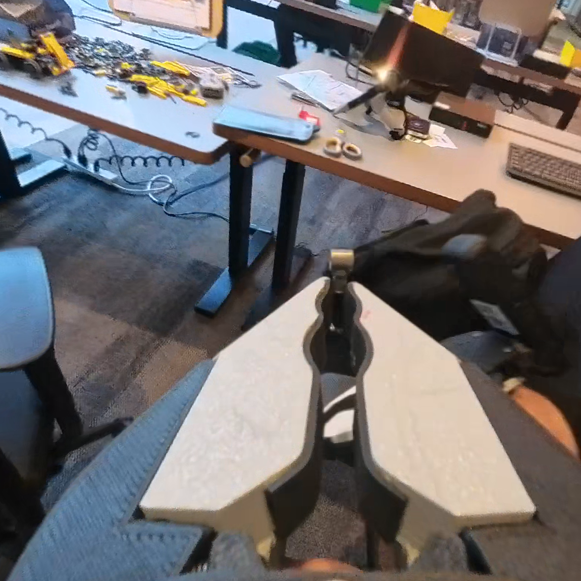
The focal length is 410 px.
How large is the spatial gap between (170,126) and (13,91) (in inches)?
14.52

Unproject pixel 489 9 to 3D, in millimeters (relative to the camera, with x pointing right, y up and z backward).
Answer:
(1046, 1427, -2106)

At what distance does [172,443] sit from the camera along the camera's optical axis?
77 millimetres

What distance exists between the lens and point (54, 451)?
0.729 m

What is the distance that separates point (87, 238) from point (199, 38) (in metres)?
0.874

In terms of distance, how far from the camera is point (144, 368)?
1.350 meters

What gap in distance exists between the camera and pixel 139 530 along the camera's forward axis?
6.2 cm

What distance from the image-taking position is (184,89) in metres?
1.229

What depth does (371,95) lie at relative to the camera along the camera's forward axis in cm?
96.3

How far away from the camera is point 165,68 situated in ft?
4.300

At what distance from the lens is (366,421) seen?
7.7 centimetres

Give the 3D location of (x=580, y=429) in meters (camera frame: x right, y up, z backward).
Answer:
(0.202, -0.097, -0.250)

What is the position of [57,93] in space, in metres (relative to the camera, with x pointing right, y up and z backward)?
(-0.547, 0.466, -1.114)

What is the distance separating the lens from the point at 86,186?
2058 mm
